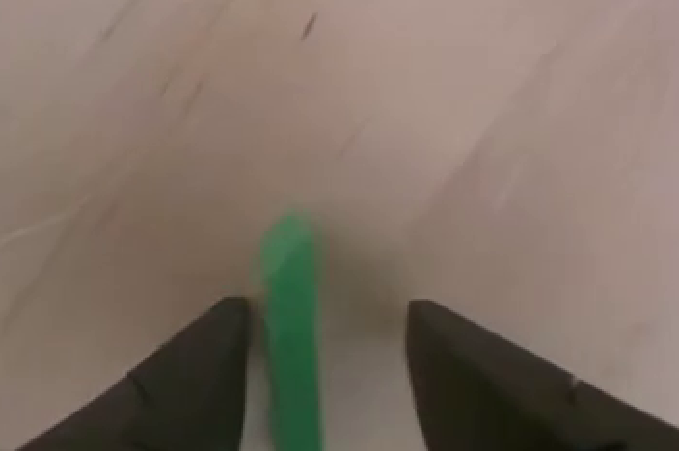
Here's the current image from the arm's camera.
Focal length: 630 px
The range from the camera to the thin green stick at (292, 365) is 10 centimeters.
